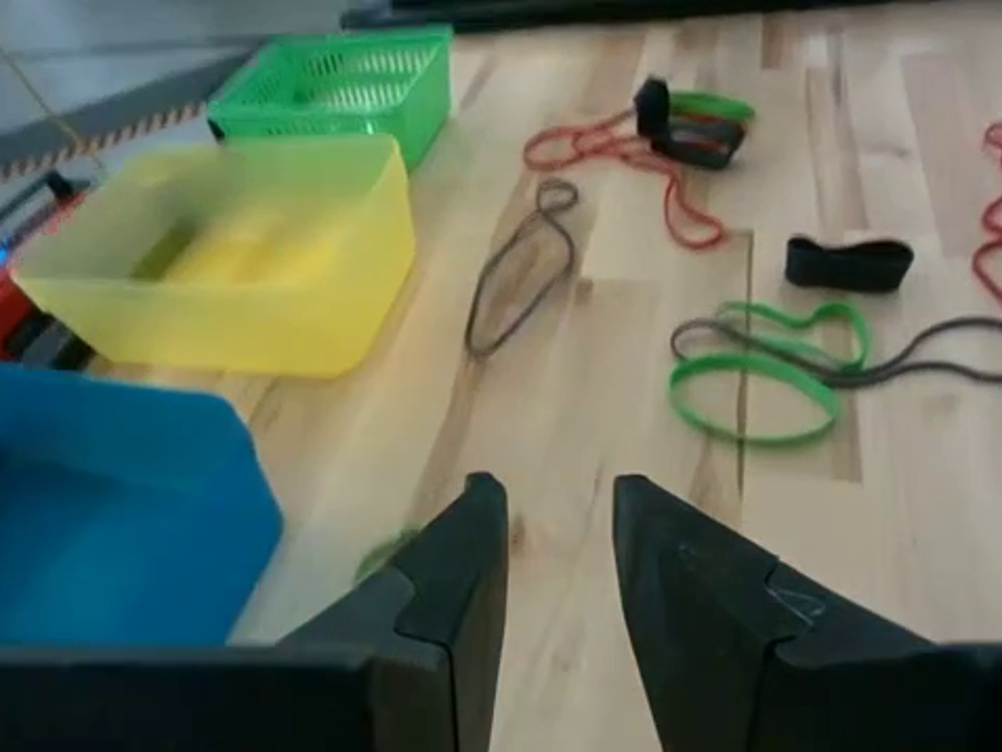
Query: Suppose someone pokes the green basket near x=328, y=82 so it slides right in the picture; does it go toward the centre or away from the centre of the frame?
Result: toward the centre
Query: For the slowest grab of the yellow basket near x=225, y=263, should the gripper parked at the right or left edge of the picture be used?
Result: right
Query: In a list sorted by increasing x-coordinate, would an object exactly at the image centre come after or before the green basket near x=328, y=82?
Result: after
